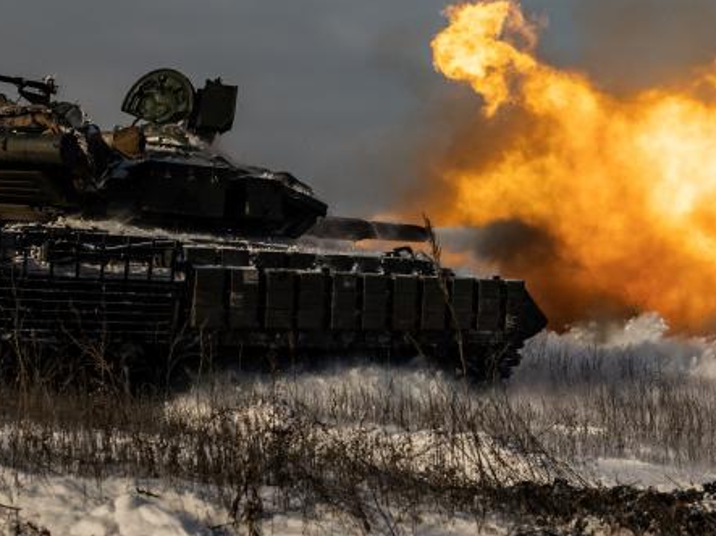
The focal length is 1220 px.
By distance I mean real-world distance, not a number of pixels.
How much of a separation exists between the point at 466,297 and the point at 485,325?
20.6 inches

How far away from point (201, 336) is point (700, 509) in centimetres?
676

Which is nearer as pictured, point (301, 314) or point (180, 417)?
point (180, 417)

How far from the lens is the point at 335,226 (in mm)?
16965

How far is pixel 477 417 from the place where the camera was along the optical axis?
10934mm

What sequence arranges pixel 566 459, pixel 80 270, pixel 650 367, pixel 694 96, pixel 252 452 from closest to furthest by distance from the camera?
1. pixel 252 452
2. pixel 566 459
3. pixel 80 270
4. pixel 650 367
5. pixel 694 96

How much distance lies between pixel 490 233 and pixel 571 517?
18.6 meters

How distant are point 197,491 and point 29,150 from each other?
6915mm

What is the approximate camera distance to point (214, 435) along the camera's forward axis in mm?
8141

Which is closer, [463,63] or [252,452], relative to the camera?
[252,452]

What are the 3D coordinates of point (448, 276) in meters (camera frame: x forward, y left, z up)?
(14.76, -1.10, -0.10)

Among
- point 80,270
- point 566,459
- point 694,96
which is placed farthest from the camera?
point 694,96

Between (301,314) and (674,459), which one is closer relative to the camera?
(674,459)

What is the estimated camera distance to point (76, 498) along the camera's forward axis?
6218 mm

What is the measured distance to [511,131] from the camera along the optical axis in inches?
956

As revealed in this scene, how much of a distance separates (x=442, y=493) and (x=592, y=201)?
59.7 feet

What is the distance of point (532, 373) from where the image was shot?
17374 mm

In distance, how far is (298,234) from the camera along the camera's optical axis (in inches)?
629

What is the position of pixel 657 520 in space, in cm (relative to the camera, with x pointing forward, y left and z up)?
(668, -162, -137)

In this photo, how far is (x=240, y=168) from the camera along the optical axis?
14.7 m

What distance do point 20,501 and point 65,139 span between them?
712cm

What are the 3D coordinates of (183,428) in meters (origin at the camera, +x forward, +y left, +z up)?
(8.64, 1.23, -1.13)

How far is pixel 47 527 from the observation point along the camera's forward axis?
5454mm
